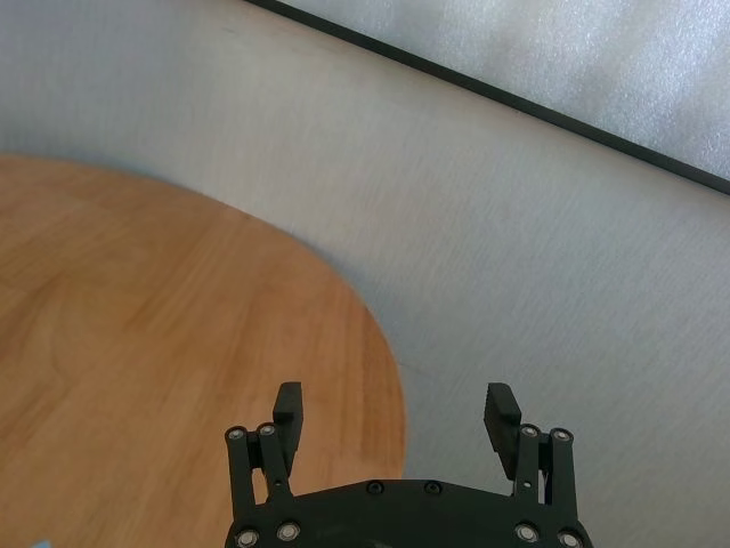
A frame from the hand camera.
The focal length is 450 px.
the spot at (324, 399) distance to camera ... 14.0 in
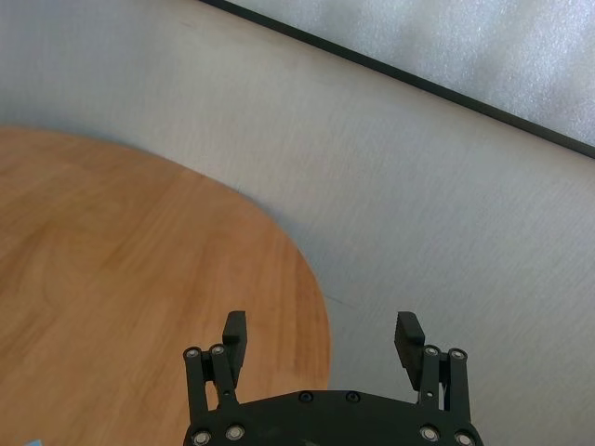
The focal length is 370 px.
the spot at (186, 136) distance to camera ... 22.7 in
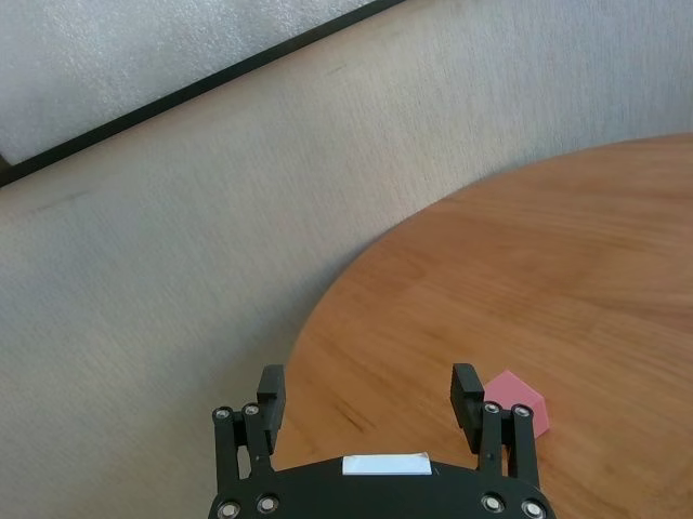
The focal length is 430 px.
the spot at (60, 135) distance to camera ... 14.8 in
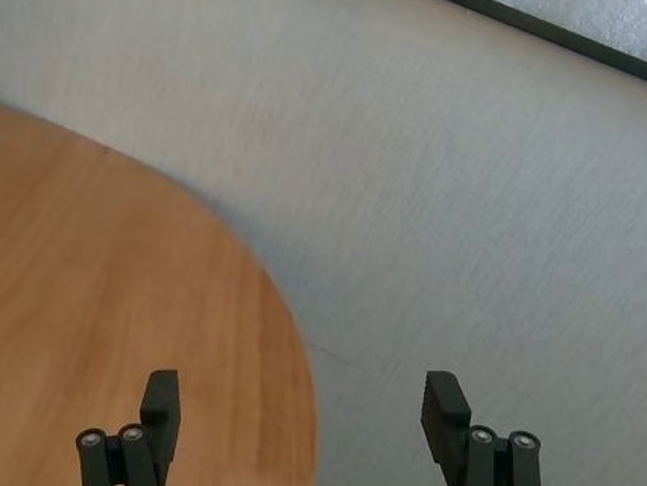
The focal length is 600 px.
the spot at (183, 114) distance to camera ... 21.6 in
